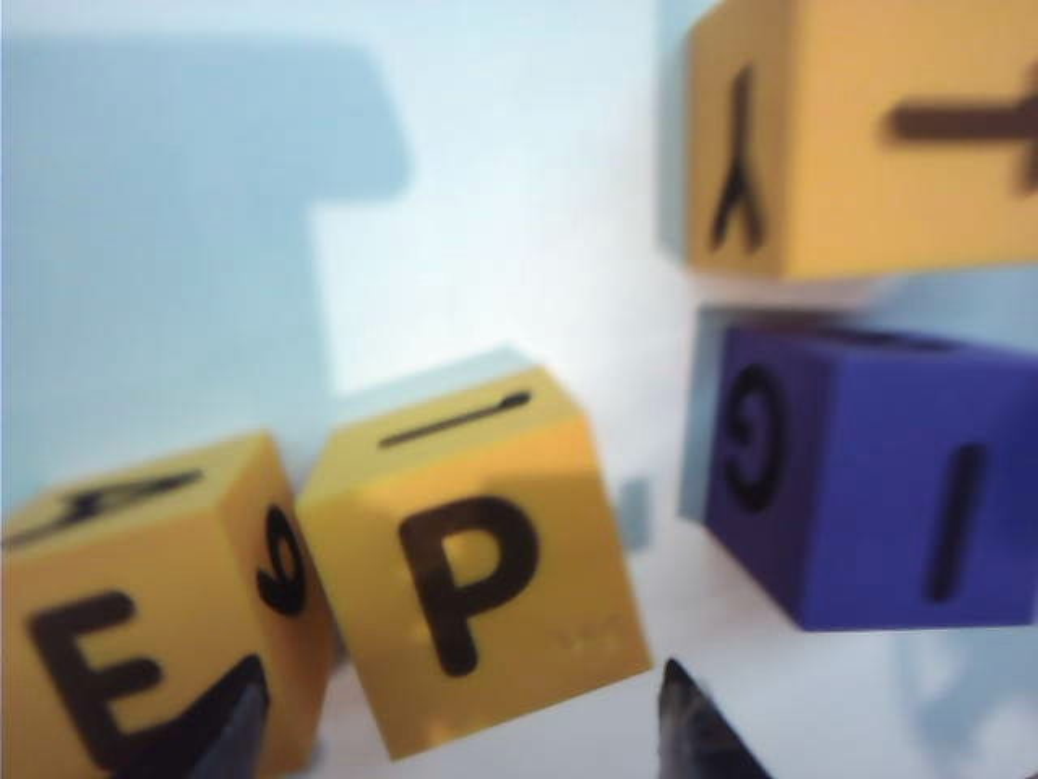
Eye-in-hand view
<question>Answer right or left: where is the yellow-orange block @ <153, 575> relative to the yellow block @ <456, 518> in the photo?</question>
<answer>Left.</answer>
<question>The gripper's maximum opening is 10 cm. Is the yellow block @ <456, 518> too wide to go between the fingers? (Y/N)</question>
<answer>N.</answer>
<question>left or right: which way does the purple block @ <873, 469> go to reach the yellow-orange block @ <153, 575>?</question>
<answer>Left.</answer>
